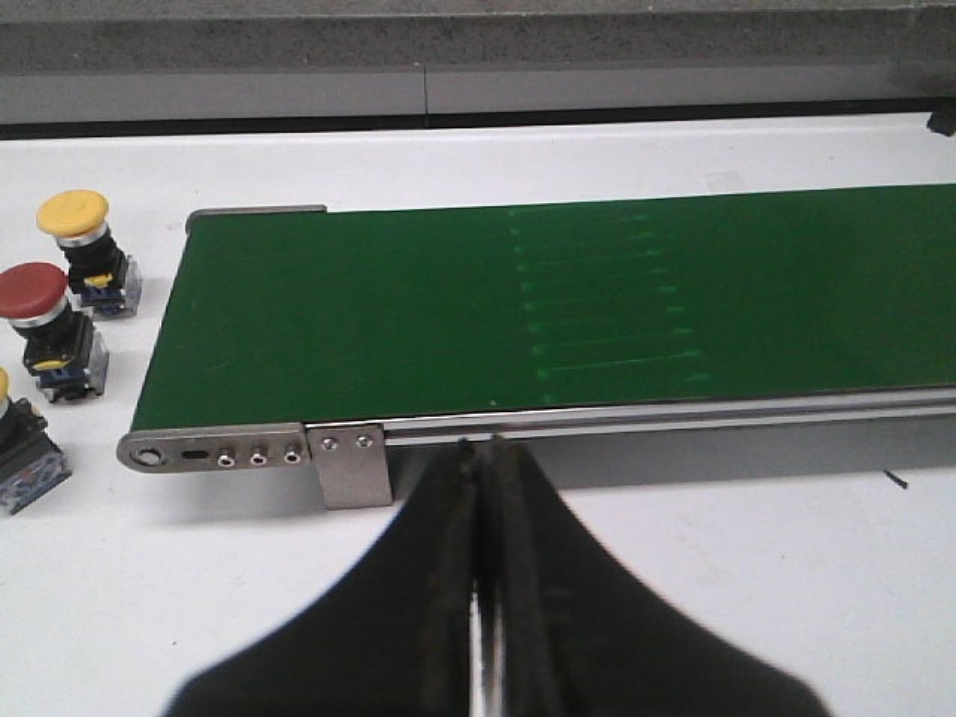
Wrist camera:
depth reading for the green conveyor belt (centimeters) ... 36.7
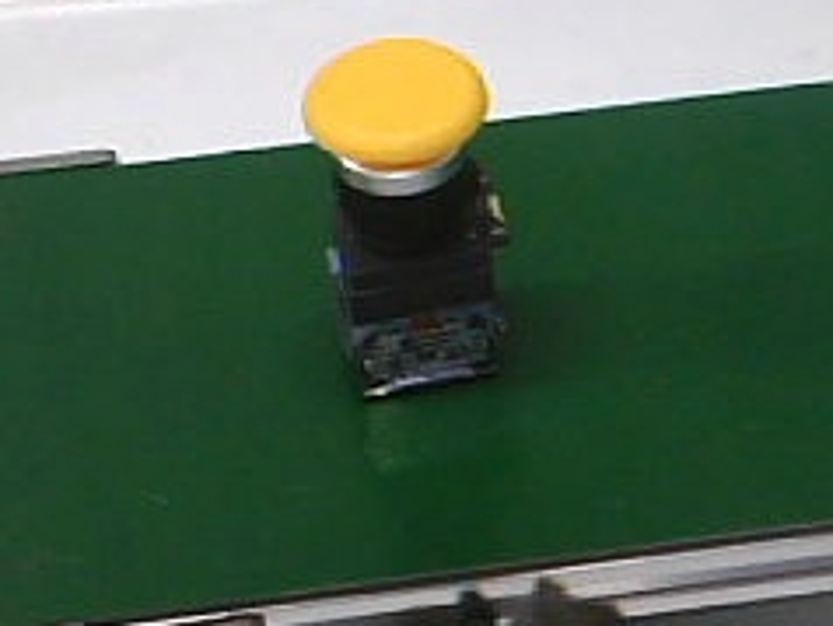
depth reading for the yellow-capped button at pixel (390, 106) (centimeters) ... 35.0
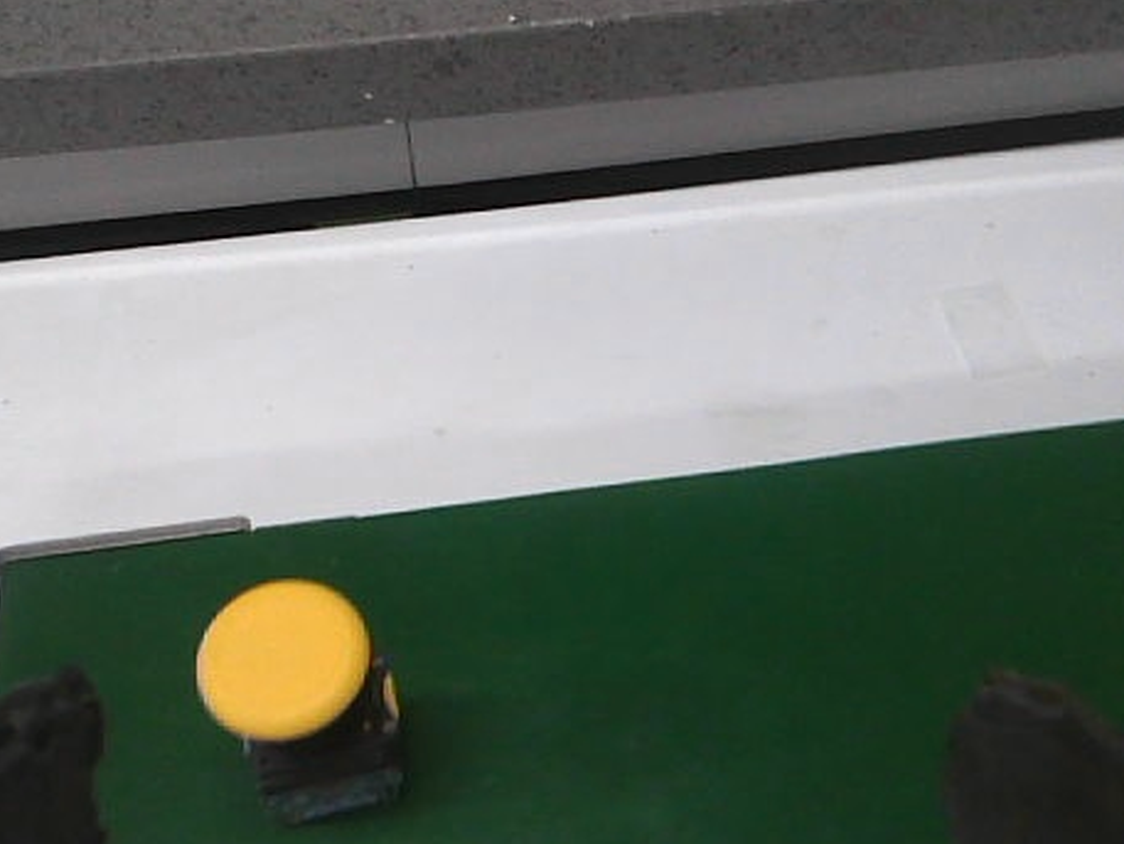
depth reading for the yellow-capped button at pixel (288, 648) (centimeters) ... 28.4
